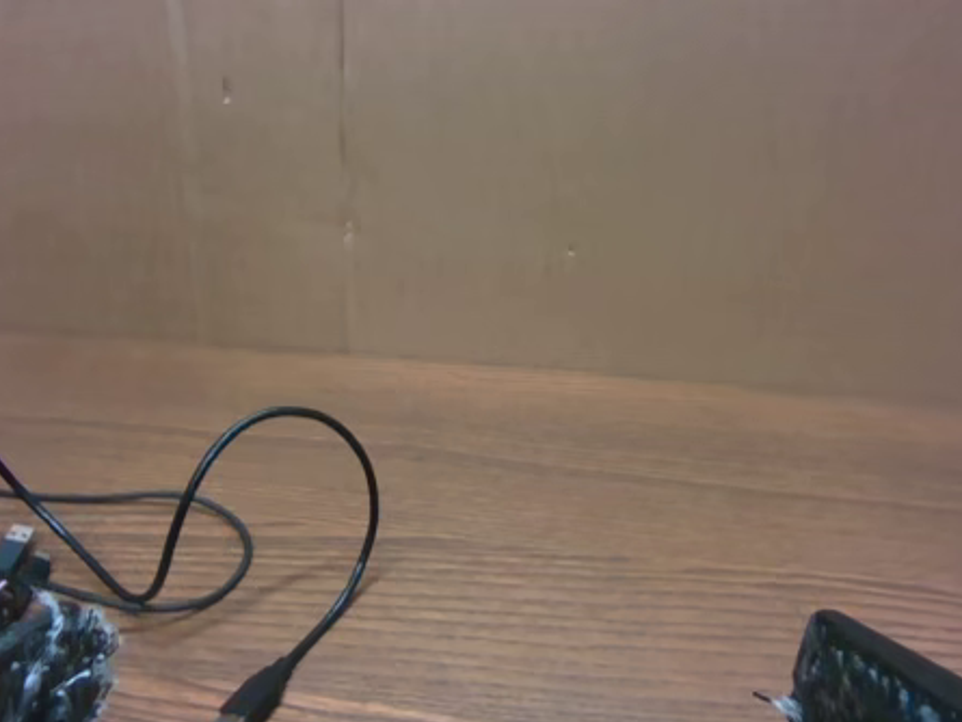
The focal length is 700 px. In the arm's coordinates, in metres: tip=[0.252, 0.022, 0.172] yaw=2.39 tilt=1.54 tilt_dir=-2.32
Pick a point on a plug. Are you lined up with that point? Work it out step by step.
Plug: at (251, 699)
Going straight down, the gripper lands: below the picture
Offset right in the picture ~ -0.084 m
Offset up in the picture ~ 0.140 m
Picture right, in the arm's axes = (cos(yaw), sin(yaw)) = (cos(2.39), sin(2.39)) = (-0.731, 0.683)
Picture up, in the arm's axes = (-sin(yaw), cos(yaw)) = (-0.683, -0.731)
Move = offset right * picture right + offset up * picture up = -0.084 * (-0.731, 0.683) + 0.140 * (-0.683, -0.731) = (-0.034, -0.160) m
Goal = tip + move = (0.252, 0.022) + (-0.034, -0.160) = (0.218, -0.138) m
Length of the move = sqrt((-0.034)**2 + (-0.160)**2) = 0.164 m
Lined up (within 0.02 m)? 0.164 >= 0.02, so no
